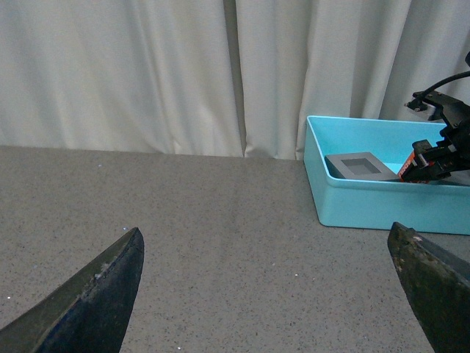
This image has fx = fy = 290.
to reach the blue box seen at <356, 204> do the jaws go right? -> Yes
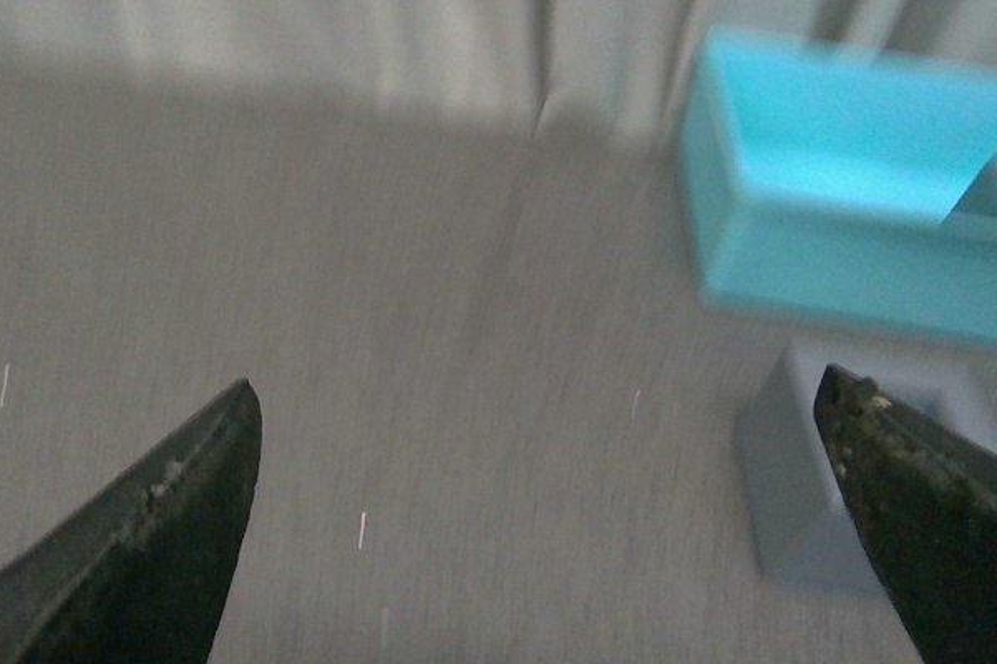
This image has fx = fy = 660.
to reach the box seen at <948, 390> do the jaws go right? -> Yes
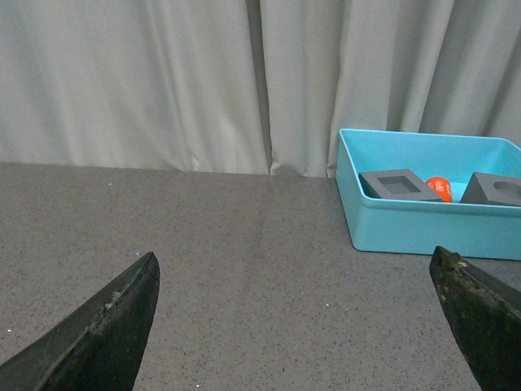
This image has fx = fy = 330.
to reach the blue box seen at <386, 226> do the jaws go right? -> Yes
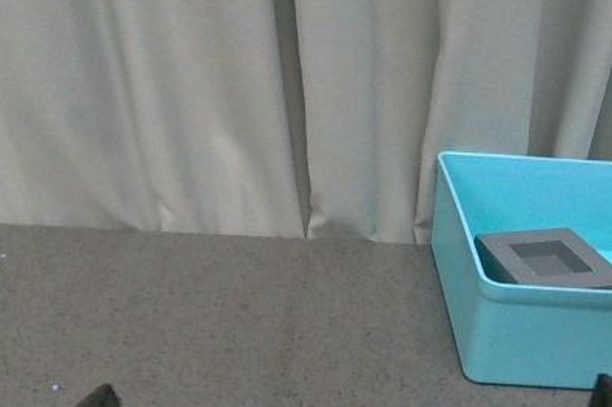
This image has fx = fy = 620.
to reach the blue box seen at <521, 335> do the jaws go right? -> Yes
